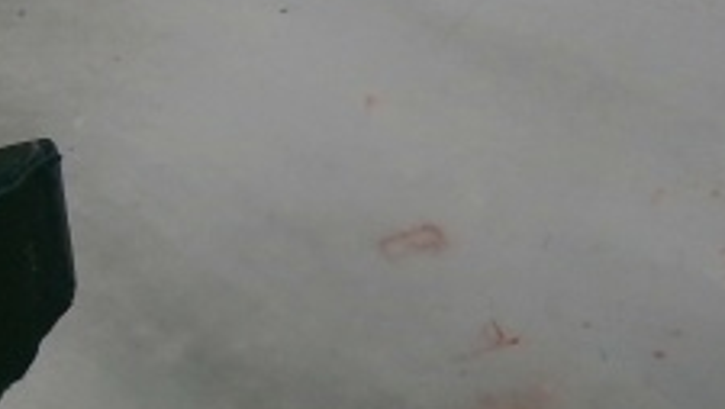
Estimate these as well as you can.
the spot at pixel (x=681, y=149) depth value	175 mm.
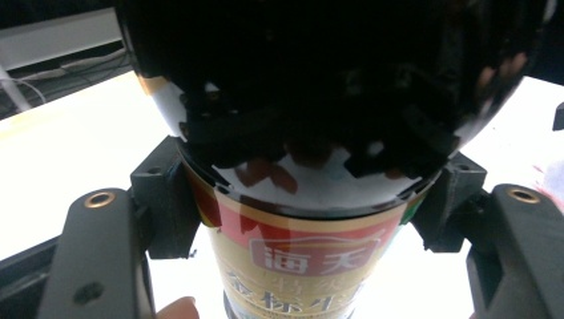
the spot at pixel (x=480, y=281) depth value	71 mm.
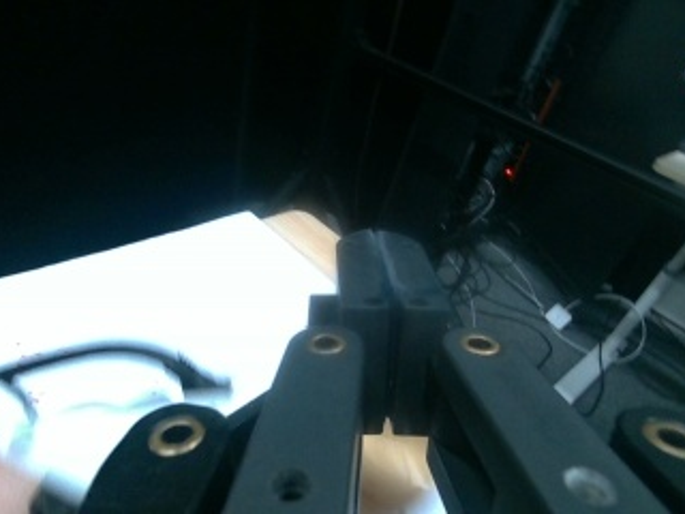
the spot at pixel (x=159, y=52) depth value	881 mm.
